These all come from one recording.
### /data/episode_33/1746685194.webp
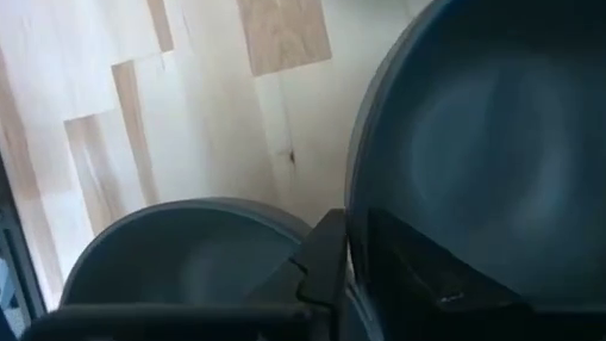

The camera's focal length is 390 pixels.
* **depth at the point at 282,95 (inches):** 9
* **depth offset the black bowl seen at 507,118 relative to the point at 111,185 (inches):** -5
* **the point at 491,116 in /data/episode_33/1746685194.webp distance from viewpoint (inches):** 5
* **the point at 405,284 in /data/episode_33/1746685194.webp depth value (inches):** 3
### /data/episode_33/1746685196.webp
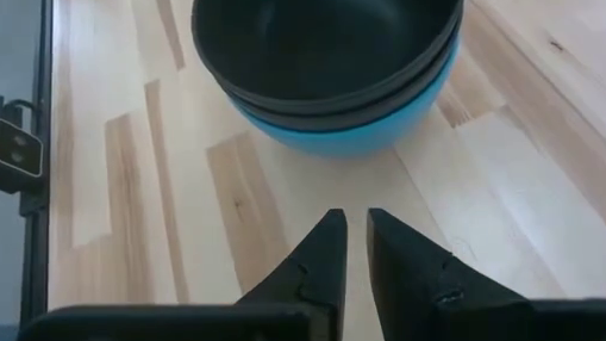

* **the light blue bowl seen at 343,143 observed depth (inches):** 8
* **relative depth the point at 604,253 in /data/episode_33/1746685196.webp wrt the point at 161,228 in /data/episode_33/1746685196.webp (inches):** -3
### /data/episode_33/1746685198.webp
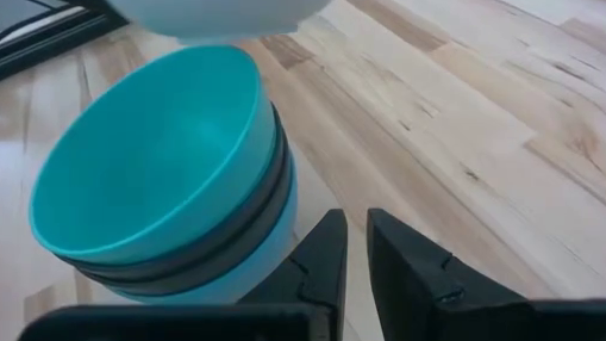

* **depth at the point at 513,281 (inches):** 10
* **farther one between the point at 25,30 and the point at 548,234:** point at 25,30
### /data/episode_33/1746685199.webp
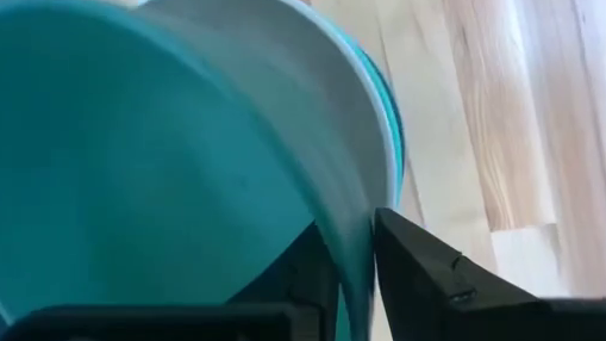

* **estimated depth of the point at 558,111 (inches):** 10
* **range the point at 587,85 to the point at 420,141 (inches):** 4
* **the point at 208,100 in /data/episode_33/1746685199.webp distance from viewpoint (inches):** 5
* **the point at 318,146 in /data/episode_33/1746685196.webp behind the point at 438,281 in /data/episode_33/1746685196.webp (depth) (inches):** 6
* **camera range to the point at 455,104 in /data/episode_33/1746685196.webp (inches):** 11
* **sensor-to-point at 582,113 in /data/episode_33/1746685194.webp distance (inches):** 5
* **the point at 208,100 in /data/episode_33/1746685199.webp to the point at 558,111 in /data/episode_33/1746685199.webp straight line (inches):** 9
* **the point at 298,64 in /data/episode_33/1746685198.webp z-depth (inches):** 18
